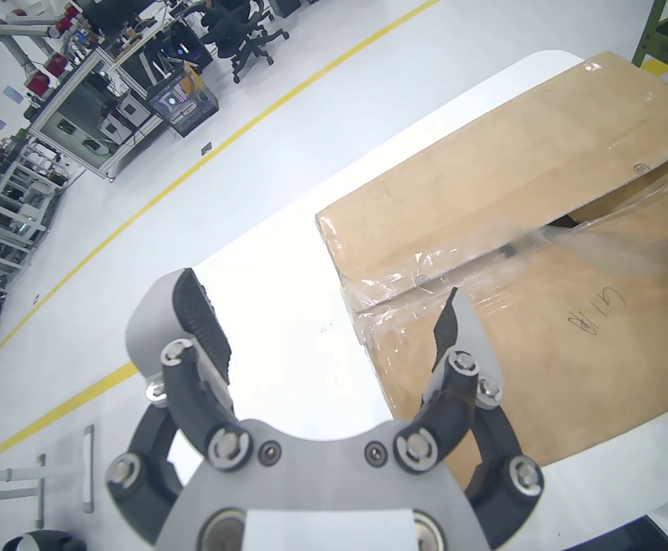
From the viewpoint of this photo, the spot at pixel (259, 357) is 16.2 inches away.
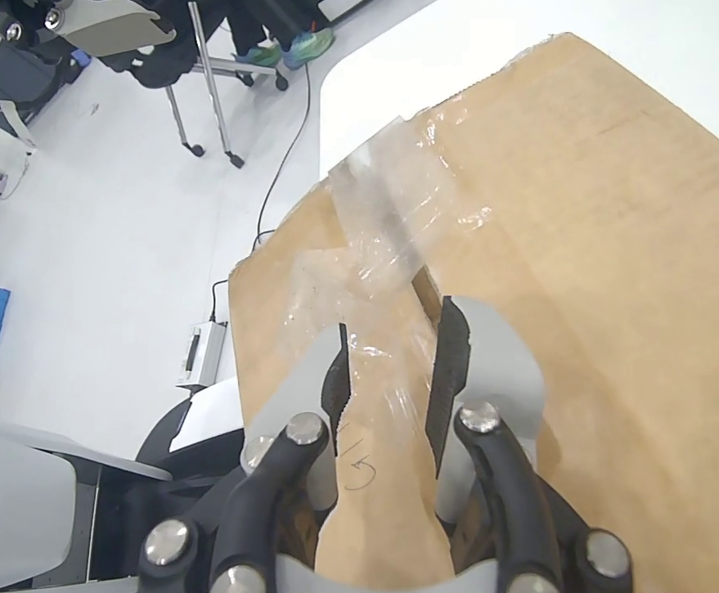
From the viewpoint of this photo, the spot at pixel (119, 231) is 94.1 inches away.
